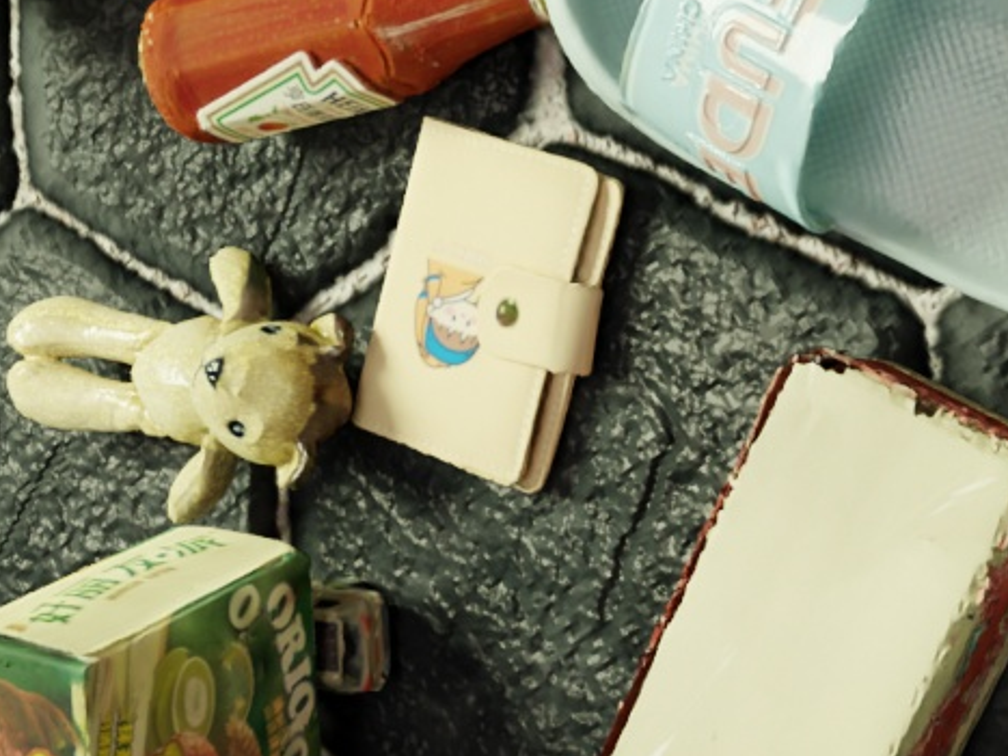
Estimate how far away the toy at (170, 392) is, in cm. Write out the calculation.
Endpoints: (6, 385), (351, 385)
Actual size ≈ 12.8 cm
Size in the image = 351 - 6 = 345 px
Focal length ≈ 1980 px
Depth = focal length * actual size / size in the image = 1980 * 12.8 / 345 = 73.5 cm
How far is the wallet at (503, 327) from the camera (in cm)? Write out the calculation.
Endpoints: (537, 149), (451, 465)
Actual size ≈ 11.4 cm
Size in the image = sqrt((537 - 451)^2 + (465 - 149)^2) = 327 px
Depth = focal length * actual size / size in the image = 1980 * 11.4 / 327 = 69.0 cm
